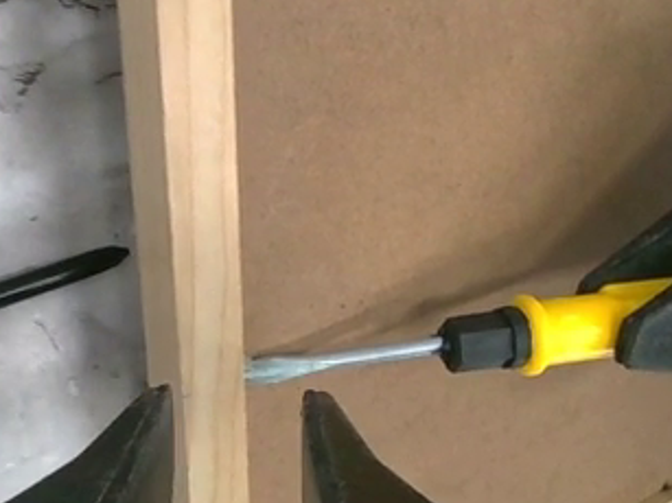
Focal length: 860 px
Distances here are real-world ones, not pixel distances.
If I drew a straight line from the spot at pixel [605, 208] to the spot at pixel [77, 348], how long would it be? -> About 15.8 cm
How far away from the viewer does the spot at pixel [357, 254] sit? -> About 20.0 cm
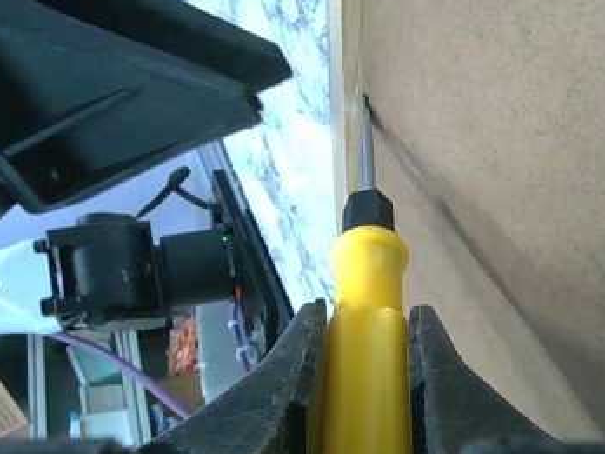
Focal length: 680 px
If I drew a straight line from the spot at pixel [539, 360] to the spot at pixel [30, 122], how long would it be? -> About 17.3 cm
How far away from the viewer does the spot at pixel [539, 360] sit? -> About 14.0 cm
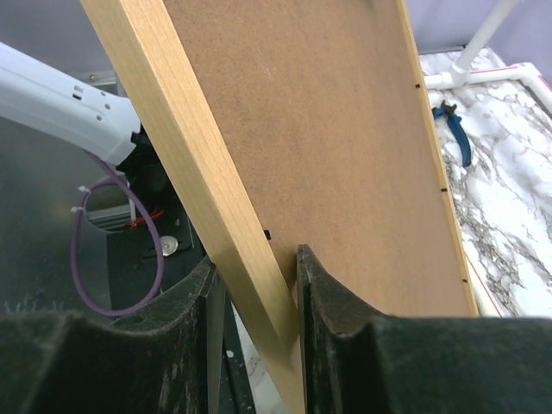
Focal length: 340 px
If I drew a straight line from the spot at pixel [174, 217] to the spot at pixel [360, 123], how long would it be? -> About 33.8 cm
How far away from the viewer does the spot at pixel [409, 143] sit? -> About 30.8 cm
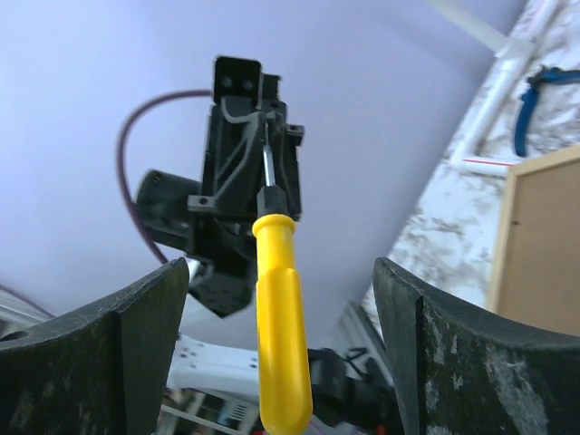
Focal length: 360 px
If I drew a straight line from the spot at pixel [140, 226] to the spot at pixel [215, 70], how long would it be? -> About 15.8 cm
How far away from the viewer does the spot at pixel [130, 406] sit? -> About 9.7 cm
